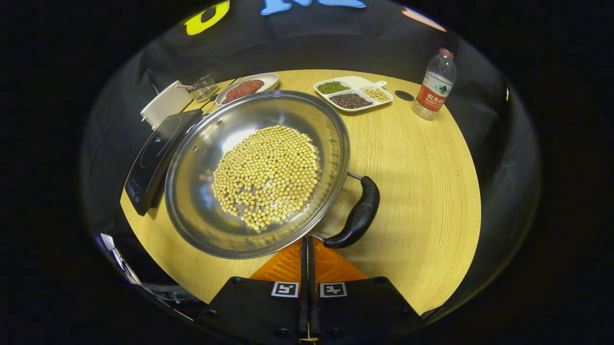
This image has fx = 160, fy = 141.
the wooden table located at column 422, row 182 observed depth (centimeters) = 18.8
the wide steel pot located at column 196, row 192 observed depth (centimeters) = 19.8
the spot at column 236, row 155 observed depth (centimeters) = 23.6
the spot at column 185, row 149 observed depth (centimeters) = 20.6
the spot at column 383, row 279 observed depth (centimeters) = 6.1
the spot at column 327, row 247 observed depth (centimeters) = 12.0
